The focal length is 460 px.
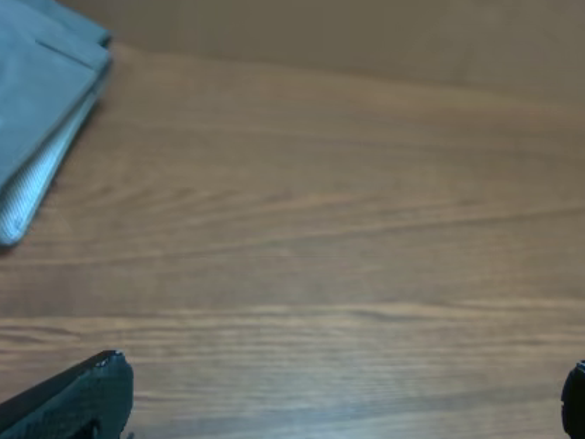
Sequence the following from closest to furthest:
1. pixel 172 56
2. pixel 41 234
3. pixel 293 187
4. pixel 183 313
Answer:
pixel 183 313 → pixel 41 234 → pixel 293 187 → pixel 172 56

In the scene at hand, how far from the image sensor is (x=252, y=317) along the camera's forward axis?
0.308 metres

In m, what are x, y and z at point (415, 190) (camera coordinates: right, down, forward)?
(0.120, -0.028, 0.435)

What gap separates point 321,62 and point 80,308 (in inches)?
16.50

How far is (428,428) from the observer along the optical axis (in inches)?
10.49

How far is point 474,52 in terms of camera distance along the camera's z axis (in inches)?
23.38

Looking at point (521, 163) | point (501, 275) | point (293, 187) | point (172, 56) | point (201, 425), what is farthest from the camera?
point (172, 56)

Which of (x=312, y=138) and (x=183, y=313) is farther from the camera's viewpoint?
(x=312, y=138)

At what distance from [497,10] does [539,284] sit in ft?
1.245

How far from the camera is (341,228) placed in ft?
1.253

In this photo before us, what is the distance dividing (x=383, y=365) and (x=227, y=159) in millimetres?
231

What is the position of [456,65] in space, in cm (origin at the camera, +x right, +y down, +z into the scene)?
(22.6, -21.3, 60.5)

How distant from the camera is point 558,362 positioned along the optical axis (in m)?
0.311

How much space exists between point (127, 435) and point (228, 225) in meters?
0.164

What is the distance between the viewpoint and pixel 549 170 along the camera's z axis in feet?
1.652

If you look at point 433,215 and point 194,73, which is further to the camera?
point 194,73

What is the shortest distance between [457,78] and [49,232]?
0.532m

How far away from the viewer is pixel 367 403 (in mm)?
274

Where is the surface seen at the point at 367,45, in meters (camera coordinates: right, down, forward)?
(0.097, -0.222, 0.574)

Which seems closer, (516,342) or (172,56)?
(516,342)

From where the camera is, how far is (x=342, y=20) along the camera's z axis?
0.547 meters

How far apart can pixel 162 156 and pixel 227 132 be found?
2.81 inches

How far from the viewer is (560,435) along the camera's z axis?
272 millimetres
